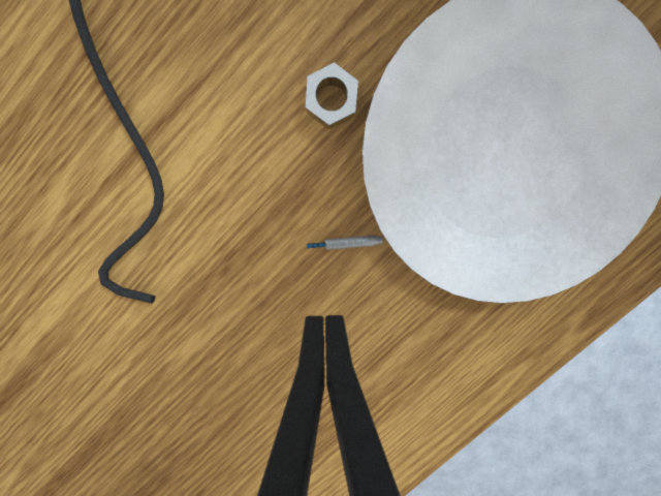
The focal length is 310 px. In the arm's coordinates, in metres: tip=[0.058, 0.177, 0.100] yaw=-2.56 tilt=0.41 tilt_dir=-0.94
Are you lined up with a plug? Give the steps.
Plug: at (348, 242)
Spot straight below the gripper: (326, 275)
Offset right in the picture ~ 0.018 m
Offset up in the picture ~ 0.027 m
Picture right, in the arm's axes = (cos(yaw), sin(yaw)) = (cos(-2.56), sin(-2.56)) = (-0.836, -0.549)
Picture up, in the arm's axes = (-sin(yaw), cos(yaw)) = (0.549, -0.836)
Move = offset right * picture right + offset up * picture up = 0.018 * (-0.836, -0.549) + 0.027 * (0.549, -0.836) = (0.000, -0.032) m
Target = tip + move = (0.058, 0.177) + (0.000, -0.032) = (0.058, 0.145) m
Distance to move = sqrt(0.000**2 + (-0.032)**2) = 0.032 m
Lined up (within 0.02 m)? 0.032 >= 0.02, so no
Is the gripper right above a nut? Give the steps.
Nut: at (338, 81)
Spot straight below the gripper: (326, 275)
Offset right in the picture ~ 0.011 m
Offset up in the picture ~ 0.133 m
Picture right, in the arm's axes = (cos(yaw), sin(yaw)) = (cos(-2.56), sin(-2.56)) = (-0.836, -0.549)
Picture up, in the arm's axes = (-sin(yaw), cos(yaw)) = (0.549, -0.836)
Move = offset right * picture right + offset up * picture up = 0.011 * (-0.836, -0.549) + 0.133 * (0.549, -0.836) = (0.064, -0.117) m
Target = tip + move = (0.058, 0.177) + (0.064, -0.117) = (0.122, 0.060) m
Distance to move = sqrt(0.064**2 + (-0.117)**2) = 0.133 m
Lined up (within 0.02 m)? 0.133 >= 0.02, so no
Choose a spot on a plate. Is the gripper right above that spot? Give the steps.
Plate: at (516, 145)
Spot straight below the gripper: (326, 275)
Offset right in the picture ~ 0.135 m
Offset up in the picture ~ 0.092 m
Picture right, in the arm's axes = (cos(yaw), sin(yaw)) = (cos(-2.56), sin(-2.56)) = (-0.836, -0.549)
Picture up, in the arm's axes = (-sin(yaw), cos(yaw)) = (0.549, -0.836)
Move = offset right * picture right + offset up * picture up = 0.135 * (-0.836, -0.549) + 0.092 * (0.549, -0.836) = (-0.062, -0.151) m
Target = tip + move = (0.058, 0.177) + (-0.062, -0.151) = (-0.004, 0.026) m
Distance to move = sqrt((-0.062)**2 + (-0.151)**2) = 0.163 m
Lined up (within 0.02 m)? 0.163 >= 0.02, so no
